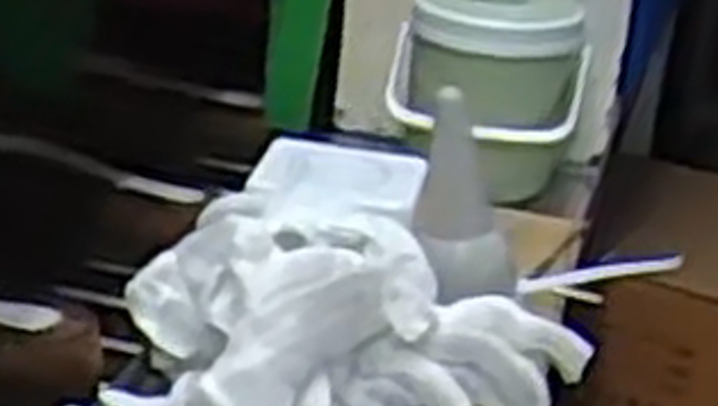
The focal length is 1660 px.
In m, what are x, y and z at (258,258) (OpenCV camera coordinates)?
(-0.058, 0.032, 0.955)

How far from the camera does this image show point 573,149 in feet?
4.909

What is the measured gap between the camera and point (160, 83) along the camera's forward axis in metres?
1.578

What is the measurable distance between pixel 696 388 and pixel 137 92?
2.000ft

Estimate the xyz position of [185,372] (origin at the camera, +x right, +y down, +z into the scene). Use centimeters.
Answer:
(-10.1, 9.9, 95.9)

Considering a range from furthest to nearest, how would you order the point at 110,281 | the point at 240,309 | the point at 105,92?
1. the point at 105,92
2. the point at 110,281
3. the point at 240,309

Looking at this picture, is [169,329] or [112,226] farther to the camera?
[112,226]

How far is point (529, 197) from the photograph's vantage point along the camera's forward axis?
1451mm

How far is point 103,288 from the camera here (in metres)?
1.303

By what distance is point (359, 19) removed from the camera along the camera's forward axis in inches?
64.11

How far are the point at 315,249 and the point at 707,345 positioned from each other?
75.3 centimetres

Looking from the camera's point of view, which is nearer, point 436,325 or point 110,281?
point 436,325

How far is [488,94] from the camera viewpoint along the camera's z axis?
4.617 feet

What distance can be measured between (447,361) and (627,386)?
2.310 ft

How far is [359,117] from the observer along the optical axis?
1.588m

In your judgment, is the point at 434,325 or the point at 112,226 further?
the point at 112,226

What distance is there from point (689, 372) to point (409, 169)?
0.591 m

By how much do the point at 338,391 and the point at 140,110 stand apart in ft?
2.217

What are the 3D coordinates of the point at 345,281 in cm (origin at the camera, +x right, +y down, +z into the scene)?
(-0.8, 4.5, 94.9)

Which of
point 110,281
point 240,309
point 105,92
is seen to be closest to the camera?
point 240,309

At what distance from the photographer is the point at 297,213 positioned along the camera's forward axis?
98.7 cm

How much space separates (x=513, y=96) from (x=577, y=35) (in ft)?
0.239

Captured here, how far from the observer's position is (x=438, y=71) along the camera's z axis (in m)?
1.367
